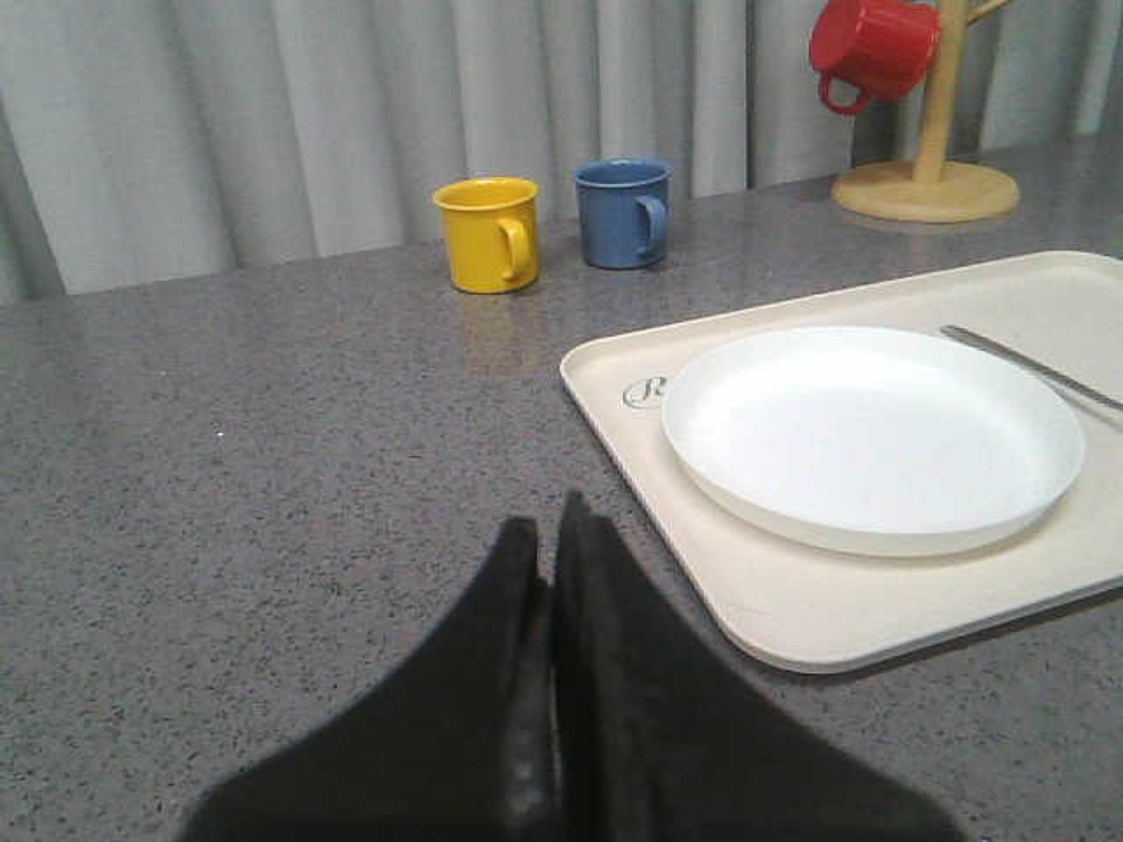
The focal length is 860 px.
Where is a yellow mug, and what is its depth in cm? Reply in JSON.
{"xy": [488, 214], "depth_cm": 60.1}
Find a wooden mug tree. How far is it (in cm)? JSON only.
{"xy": [930, 188], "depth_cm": 73.9}
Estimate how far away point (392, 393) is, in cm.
50.6
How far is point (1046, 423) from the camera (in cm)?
39.5
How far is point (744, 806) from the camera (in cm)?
5.8
